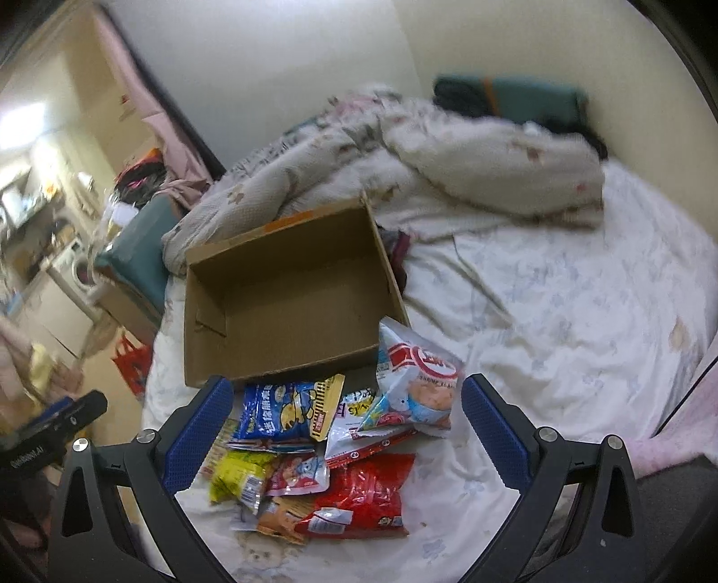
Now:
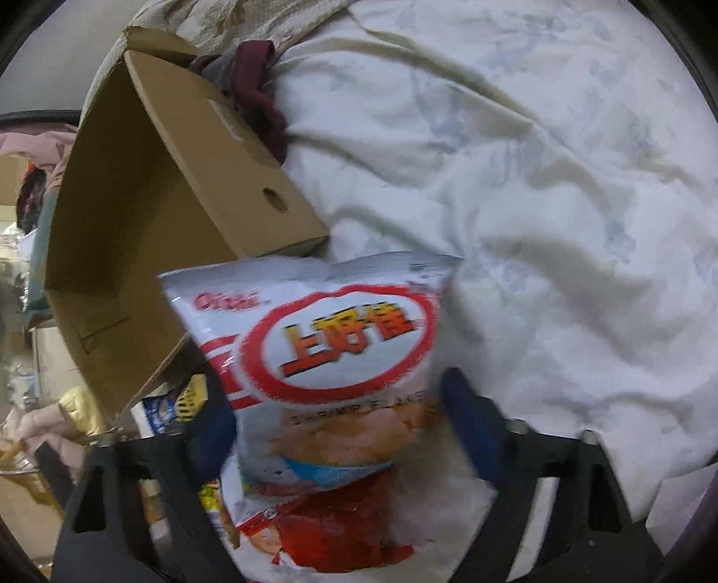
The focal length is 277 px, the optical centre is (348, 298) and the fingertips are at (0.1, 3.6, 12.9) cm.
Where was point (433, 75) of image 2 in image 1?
[481, 294]
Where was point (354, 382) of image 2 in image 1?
[439, 372]
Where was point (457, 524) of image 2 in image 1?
[447, 506]
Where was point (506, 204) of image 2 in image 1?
[493, 351]
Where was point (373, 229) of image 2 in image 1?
[438, 349]
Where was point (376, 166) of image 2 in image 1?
[445, 327]
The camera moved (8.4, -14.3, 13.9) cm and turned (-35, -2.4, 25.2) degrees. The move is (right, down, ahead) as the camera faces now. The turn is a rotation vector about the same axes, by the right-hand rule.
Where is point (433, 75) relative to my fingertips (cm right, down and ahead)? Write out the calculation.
Match in image 1: (481, 294)
Lens distortion: too large to triangulate
Depth ~ 11.9 cm
Right of the camera ~ 5.1 cm
Down from the camera ~ -13.3 cm
From the fingertips = (right, down, depth) - fingertips = (5.1, -13.3, 11.9) - (0.1, 3.6, 12.9) = (5.0, -16.9, -1.0) cm
If I closed now, would that point be between the fingertips? no
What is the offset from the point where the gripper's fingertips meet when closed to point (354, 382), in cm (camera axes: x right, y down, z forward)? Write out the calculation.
Match in image 1: (439, 372)
Lens distortion: small
Corrected for the turn = (439, 372) rotated by (35, 2.4, -25.2) degrees = (444, 148)
Disparity in y = 148 - 382 = -234 px
Pixels from centre = 148 - 298 = -150 px
Depth = (focal length * move down - pixels from centre * move ahead) / disparity = (277 * (-14.3) - (-150) * 13.9) / (-234) = (-3961.1 - (-2085)) / (-234) = -1876.1 / (-234) = 8.0 cm
Right of the camera = (x - centre x) * depth / focal length = (354 - 348) * 8.0 / 277 = 0.2 cm
Down from the camera = (y - centre y) * depth / focal length = (382 - 298) * 8.0 / 277 = 2.4 cm
From the fingertips = (right, down, depth) - fingertips = (0.2, 2.4, 8.0) - (0.1, 3.6, 12.9) = (0.1, -1.2, -4.9) cm
If I closed now, would that point be between the fingertips? no
